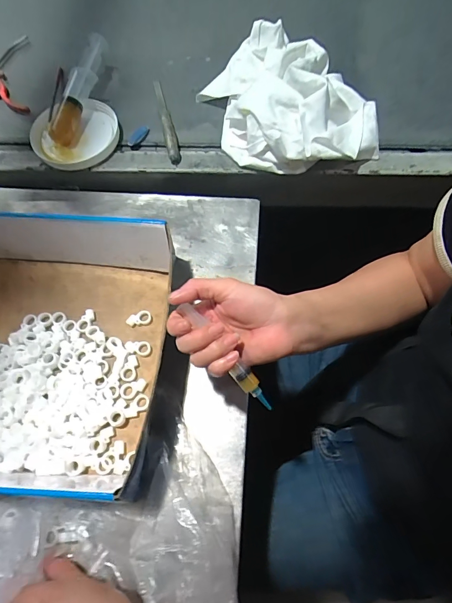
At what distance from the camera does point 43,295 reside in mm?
498

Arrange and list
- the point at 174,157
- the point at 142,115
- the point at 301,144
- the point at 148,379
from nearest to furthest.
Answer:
the point at 148,379
the point at 301,144
the point at 174,157
the point at 142,115

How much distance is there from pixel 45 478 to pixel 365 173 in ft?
1.831

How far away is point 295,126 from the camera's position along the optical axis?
50.7cm

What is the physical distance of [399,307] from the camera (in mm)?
407

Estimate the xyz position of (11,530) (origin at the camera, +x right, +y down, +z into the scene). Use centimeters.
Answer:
(-21.4, 22.8, 37.2)

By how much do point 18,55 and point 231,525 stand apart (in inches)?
33.89

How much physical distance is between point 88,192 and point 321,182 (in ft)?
1.167

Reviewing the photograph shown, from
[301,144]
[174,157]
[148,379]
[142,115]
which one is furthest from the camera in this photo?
[142,115]

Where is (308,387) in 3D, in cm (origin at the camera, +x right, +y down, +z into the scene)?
(12.7, 13.3, 57.8)

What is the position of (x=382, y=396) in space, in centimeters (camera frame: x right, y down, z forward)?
(18.4, 11.2, 44.0)

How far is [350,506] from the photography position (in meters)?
0.480

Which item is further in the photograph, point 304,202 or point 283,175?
point 304,202

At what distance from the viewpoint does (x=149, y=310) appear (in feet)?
1.576

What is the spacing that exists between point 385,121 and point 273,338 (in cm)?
44.5

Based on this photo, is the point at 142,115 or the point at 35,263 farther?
the point at 142,115

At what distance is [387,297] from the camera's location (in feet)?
1.317

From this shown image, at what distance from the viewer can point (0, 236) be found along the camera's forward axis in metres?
0.480

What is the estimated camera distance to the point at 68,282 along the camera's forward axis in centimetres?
50.2

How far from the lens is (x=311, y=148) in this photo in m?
0.502

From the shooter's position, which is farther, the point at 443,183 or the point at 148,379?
the point at 443,183

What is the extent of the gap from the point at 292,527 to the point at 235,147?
53.4 centimetres

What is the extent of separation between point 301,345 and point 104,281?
0.289 m
